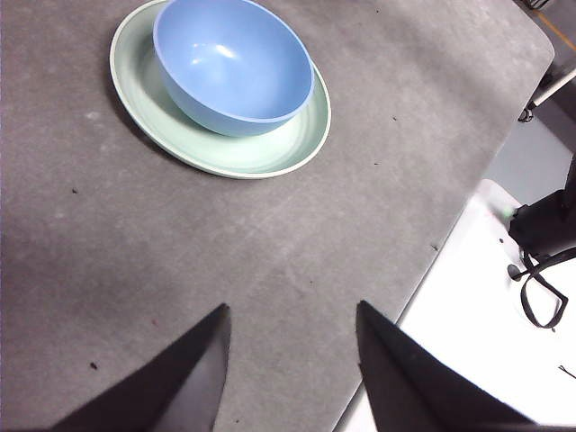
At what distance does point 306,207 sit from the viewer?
377 mm

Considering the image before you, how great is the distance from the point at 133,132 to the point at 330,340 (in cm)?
23.3

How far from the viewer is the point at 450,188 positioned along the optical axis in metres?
0.474

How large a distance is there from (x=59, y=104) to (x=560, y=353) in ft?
1.743

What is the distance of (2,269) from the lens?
0.836 feet

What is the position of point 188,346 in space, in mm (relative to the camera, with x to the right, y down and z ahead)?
(-24, 30, 94)

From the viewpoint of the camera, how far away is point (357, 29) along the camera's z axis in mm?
531

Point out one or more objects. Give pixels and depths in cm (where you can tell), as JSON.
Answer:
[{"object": "bowl", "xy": [235, 63], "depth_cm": 40.3}, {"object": "black cable", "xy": [526, 307]}]

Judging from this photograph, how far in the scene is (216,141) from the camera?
0.360 m

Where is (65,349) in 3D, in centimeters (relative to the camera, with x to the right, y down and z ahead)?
(-14.1, 8.2, 25.2)

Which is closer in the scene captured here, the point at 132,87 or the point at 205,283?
the point at 205,283

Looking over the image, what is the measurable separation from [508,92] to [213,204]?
1.709ft

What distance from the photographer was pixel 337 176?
410mm

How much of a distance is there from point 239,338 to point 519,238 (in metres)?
0.355

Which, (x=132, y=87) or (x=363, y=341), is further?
(x=132, y=87)

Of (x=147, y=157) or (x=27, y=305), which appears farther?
(x=147, y=157)

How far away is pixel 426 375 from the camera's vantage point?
0.080m

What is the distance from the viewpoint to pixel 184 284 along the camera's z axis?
0.983ft
